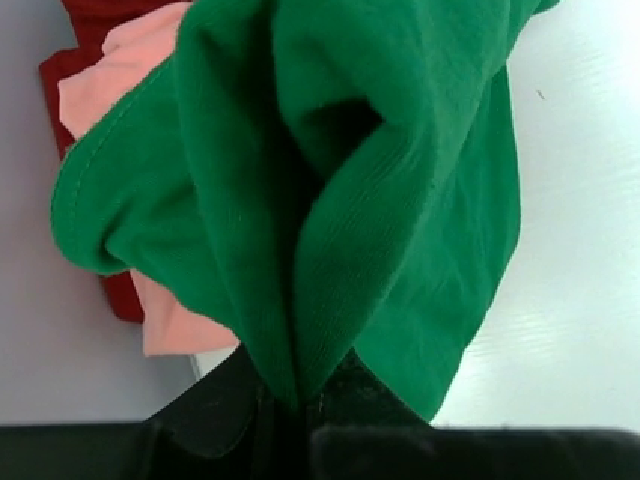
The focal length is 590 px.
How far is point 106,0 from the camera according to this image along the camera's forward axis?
38.2cm

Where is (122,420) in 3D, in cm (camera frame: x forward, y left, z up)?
(40.1, 13.4, -12.3)

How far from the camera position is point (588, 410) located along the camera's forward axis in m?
0.398

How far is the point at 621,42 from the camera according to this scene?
348mm

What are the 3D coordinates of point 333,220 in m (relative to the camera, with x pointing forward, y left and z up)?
(0.090, -0.002, 0.003)

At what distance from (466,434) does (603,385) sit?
16.26 inches

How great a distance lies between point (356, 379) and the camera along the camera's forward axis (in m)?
0.090

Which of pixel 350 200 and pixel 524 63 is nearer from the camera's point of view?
pixel 350 200

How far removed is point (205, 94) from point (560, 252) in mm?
343

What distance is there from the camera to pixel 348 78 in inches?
3.55

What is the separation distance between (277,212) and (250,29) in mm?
27

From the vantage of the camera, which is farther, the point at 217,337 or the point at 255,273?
the point at 217,337

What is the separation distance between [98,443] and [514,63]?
375 mm

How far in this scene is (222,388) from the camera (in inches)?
3.39

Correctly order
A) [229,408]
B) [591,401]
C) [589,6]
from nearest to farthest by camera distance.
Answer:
1. [229,408]
2. [589,6]
3. [591,401]

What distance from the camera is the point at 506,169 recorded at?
1.146ft

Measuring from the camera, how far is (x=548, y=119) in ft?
1.199

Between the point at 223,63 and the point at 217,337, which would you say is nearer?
the point at 223,63

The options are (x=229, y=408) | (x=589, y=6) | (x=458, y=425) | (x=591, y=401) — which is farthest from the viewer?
(x=591, y=401)

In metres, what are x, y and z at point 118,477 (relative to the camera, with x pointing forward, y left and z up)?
(0.033, 0.011, -0.013)

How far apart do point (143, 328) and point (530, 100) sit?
292 mm

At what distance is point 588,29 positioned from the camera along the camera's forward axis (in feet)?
1.148
